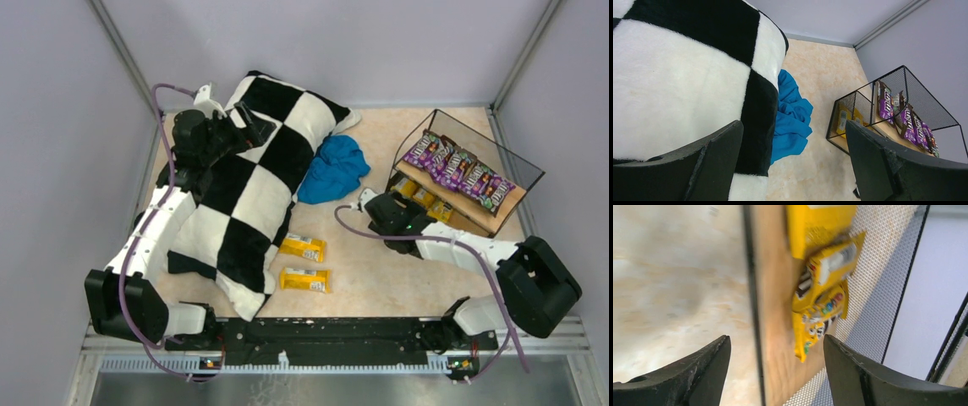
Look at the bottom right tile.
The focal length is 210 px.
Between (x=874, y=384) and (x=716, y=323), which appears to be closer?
(x=874, y=384)

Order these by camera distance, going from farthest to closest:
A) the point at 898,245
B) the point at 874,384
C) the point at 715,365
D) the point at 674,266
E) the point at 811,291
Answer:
the point at 898,245 → the point at 811,291 → the point at 674,266 → the point at 715,365 → the point at 874,384

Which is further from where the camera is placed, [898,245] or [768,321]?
[898,245]

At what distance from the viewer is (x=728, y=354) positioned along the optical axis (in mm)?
139

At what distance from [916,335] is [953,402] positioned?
47.4 centimetres

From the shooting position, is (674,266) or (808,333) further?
(808,333)

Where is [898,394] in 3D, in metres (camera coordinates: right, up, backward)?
(0.029, -0.024, -0.057)

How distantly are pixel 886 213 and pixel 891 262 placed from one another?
0.493 ft

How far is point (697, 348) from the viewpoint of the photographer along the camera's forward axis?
17.7 cm

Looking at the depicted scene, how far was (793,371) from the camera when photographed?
28.8 centimetres

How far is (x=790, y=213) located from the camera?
0.167 meters

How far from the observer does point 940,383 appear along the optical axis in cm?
25.6

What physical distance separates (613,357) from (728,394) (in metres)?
0.125

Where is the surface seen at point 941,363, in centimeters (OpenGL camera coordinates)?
(17.9, -6.9, -25.1)

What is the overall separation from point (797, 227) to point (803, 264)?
53mm

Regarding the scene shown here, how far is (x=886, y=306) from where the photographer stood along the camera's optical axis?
0.485 metres

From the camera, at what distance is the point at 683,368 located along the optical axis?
0.082 metres

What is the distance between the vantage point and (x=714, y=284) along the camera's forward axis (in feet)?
0.557

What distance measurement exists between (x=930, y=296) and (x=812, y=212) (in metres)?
0.427

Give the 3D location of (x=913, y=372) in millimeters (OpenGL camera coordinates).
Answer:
(249, -138, -427)

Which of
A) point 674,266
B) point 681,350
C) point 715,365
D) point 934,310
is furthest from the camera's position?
point 934,310

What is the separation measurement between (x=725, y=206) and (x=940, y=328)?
1.550 ft

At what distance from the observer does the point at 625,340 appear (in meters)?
0.133
